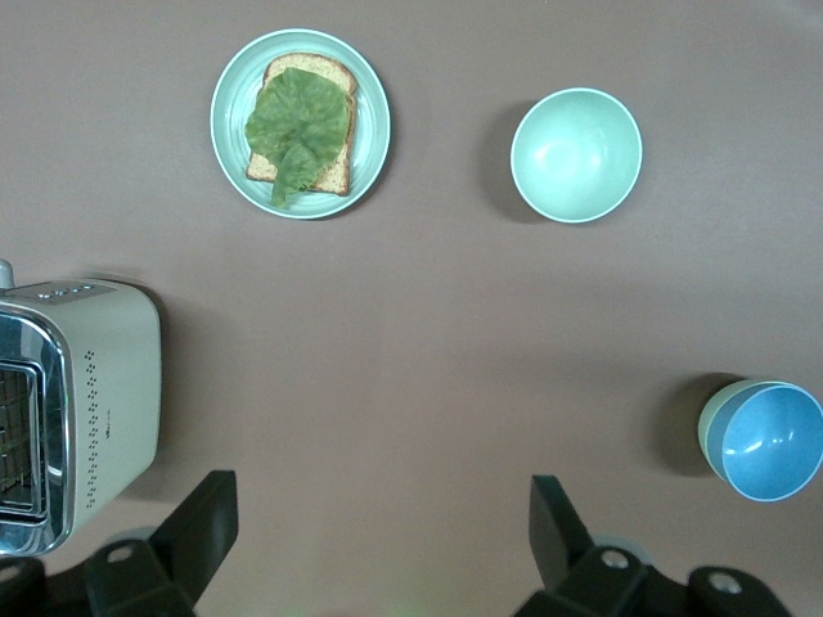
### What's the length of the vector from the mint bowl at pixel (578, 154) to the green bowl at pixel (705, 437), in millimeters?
About 356 mm, straight-line.

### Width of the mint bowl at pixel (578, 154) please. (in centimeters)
The mint bowl at pixel (578, 154): about 13.5 cm.

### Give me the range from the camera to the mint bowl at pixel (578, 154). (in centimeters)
55.1 cm, roughly.

